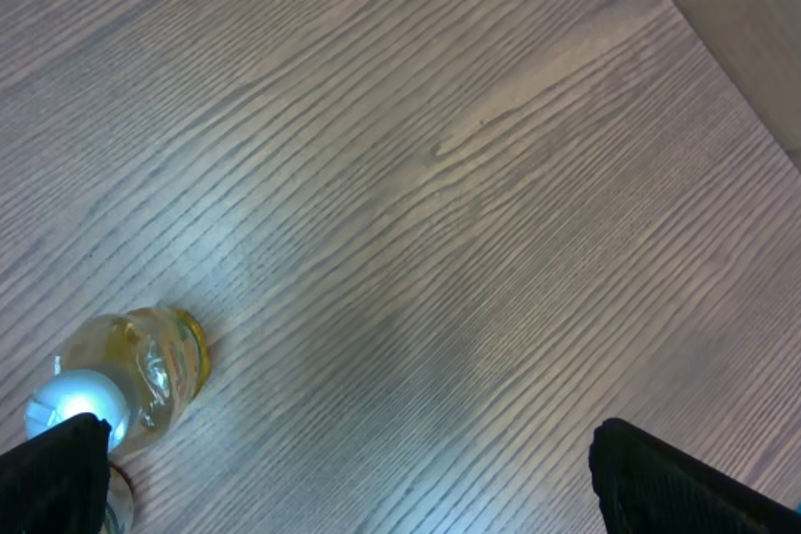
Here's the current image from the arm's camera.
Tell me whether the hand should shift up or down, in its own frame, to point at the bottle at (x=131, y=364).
Down.

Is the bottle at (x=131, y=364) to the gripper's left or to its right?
Left.

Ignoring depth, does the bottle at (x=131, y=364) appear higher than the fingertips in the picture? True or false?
True.

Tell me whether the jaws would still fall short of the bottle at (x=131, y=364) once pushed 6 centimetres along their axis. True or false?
True.

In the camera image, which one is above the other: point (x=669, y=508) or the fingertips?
The fingertips.

